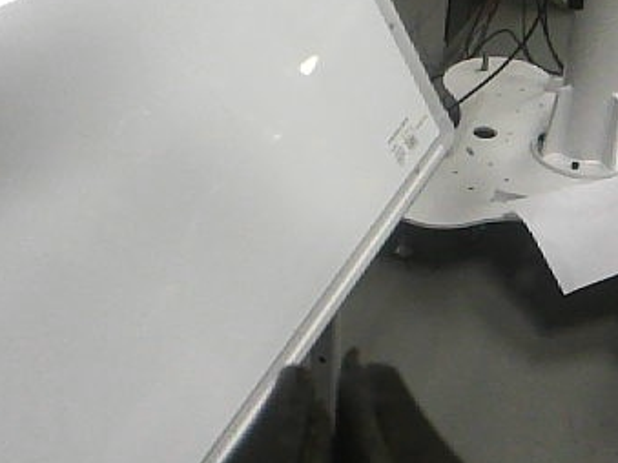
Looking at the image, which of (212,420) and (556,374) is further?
(556,374)

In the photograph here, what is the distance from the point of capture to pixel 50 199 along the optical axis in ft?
1.605

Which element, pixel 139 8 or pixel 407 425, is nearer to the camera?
pixel 407 425

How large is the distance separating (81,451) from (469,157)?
163.5cm

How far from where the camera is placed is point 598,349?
1.657 meters

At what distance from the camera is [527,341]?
5.492 ft

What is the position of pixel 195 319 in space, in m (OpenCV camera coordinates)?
(-0.070, 0.055, 0.562)

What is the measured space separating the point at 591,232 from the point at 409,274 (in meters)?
0.372

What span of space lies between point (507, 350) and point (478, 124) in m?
0.680

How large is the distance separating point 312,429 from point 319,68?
61.5 centimetres

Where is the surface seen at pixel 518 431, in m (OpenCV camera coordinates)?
(0.354, 0.337, 1.502)

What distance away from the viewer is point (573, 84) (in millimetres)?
1859

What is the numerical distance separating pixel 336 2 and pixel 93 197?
1.012 ft

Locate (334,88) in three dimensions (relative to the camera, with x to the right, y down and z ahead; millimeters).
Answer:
(20, -114, 710)

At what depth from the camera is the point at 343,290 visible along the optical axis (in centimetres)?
68.3

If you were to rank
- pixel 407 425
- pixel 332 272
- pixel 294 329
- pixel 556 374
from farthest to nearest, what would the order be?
1. pixel 556 374
2. pixel 332 272
3. pixel 294 329
4. pixel 407 425

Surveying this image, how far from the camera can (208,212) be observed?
22.92 inches

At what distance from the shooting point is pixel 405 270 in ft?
6.077

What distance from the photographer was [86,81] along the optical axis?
0.518 meters

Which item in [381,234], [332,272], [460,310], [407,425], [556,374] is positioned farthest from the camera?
[460,310]

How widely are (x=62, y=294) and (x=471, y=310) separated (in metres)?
1.343

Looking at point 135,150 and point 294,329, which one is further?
point 294,329

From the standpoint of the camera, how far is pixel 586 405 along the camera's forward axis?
1.548 meters
